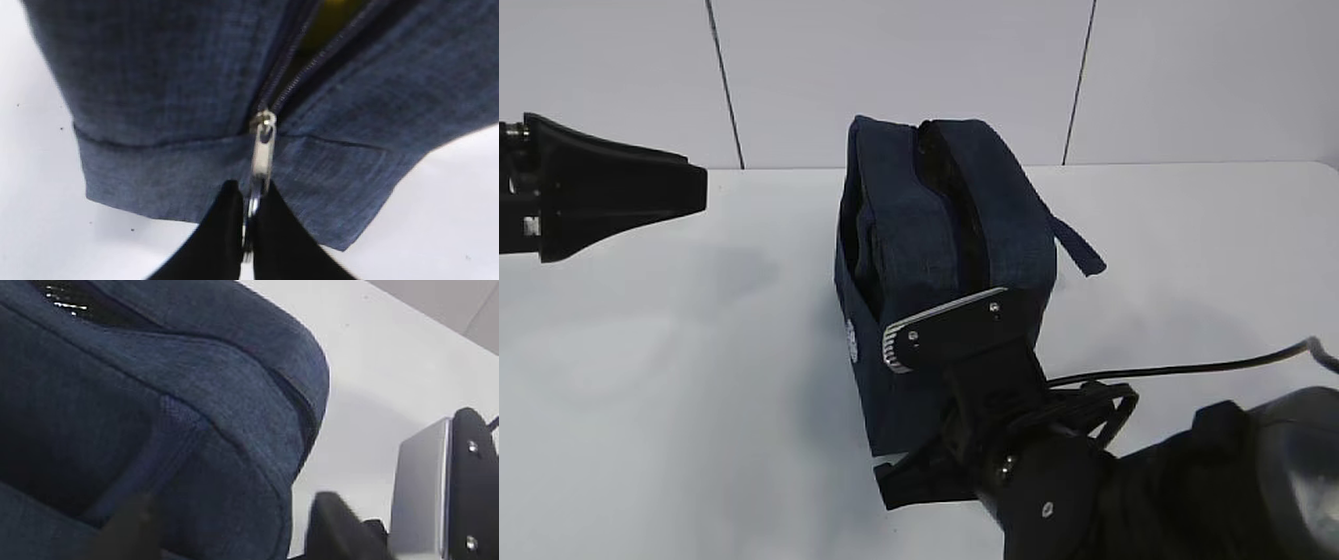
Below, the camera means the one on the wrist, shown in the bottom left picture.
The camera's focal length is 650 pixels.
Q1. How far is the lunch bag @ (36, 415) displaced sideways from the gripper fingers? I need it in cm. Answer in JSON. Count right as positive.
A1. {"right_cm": -8.0}

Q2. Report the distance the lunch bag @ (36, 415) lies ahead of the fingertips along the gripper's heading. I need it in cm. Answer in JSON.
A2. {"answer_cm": 14.5}

